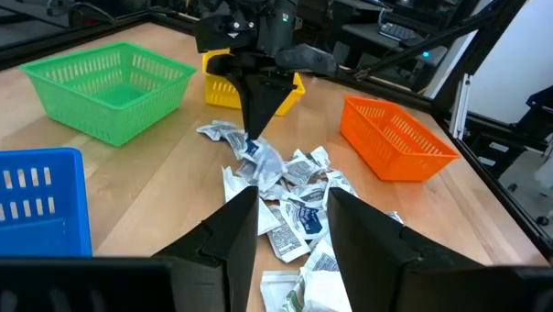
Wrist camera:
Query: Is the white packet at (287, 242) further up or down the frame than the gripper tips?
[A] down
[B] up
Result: A
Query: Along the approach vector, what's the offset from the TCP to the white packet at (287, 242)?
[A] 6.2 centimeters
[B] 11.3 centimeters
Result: B
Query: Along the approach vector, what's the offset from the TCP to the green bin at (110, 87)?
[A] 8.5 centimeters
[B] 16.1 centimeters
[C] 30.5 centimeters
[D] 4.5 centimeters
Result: C
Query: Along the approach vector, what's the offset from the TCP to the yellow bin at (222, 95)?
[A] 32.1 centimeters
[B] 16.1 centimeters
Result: A
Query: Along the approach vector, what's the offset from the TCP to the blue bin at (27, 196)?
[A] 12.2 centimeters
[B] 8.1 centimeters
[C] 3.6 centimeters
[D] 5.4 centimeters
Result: B
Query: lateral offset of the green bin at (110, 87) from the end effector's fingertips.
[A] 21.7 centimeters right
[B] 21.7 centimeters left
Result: B
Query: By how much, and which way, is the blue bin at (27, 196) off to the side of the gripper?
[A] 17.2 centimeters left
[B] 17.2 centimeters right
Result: A
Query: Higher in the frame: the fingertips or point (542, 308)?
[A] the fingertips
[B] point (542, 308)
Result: A
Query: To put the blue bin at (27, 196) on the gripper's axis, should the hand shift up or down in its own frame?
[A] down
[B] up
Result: A
